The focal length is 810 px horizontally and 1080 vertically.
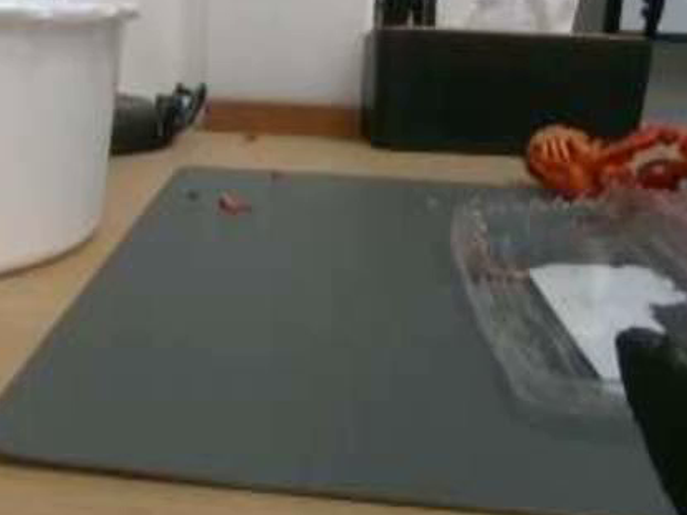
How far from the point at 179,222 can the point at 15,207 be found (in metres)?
0.13

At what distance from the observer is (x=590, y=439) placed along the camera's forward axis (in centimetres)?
25.7

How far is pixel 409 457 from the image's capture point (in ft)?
0.78

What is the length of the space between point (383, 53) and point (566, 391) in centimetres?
48.4

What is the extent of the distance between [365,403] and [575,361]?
86mm

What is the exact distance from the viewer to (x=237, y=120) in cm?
80.2

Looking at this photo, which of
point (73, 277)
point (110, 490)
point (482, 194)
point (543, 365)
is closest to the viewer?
point (110, 490)

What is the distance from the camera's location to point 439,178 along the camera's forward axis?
2.093 ft

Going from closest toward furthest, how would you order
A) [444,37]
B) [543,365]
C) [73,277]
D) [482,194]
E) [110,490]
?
[110,490], [543,365], [73,277], [482,194], [444,37]

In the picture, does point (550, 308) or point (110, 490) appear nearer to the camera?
point (110, 490)

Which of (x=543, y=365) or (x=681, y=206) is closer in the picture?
(x=543, y=365)

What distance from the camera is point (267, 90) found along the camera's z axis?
31.53 inches

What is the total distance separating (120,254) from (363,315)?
0.14 m

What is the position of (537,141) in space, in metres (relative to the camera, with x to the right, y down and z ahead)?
(0.134, -0.061, 0.608)

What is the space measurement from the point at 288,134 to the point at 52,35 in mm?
478

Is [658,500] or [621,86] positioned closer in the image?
[658,500]

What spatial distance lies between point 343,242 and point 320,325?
0.12m

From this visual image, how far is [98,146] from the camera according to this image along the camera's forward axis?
1.258 ft

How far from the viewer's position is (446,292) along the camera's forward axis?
0.38m

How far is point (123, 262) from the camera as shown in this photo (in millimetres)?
390

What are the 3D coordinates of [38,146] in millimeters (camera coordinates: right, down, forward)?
(-134, -37, 344)

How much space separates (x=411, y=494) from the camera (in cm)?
21.9

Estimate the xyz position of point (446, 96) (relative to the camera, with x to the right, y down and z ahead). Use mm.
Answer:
(86, -103, 731)
